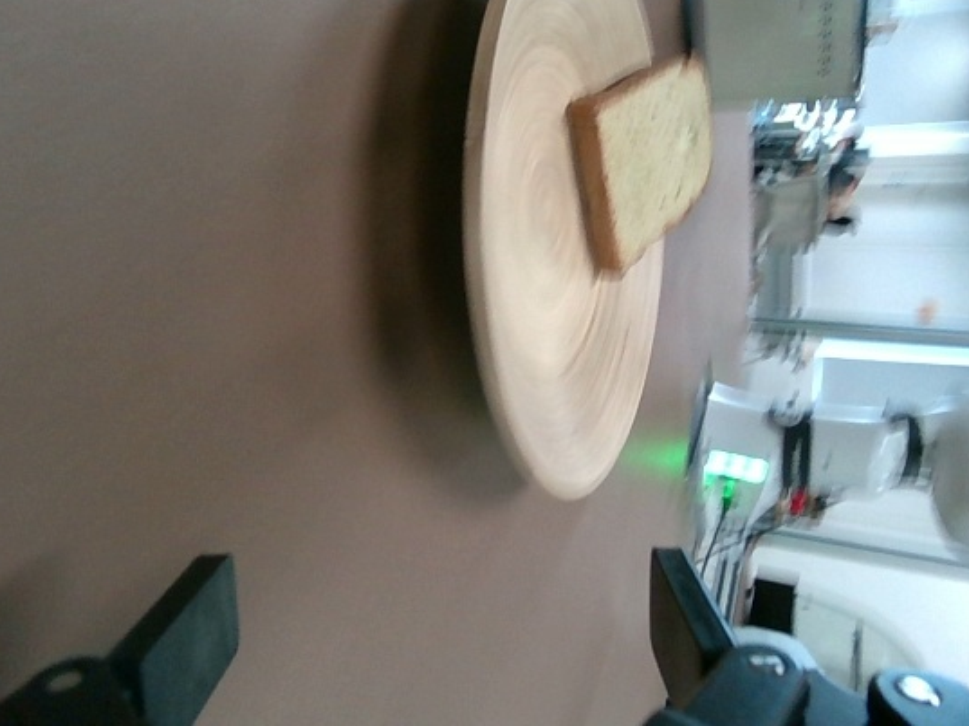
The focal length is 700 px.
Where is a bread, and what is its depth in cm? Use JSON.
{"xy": [639, 134], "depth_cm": 42.7}
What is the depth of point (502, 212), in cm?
31.6
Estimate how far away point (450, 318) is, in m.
0.308
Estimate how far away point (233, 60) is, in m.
0.190
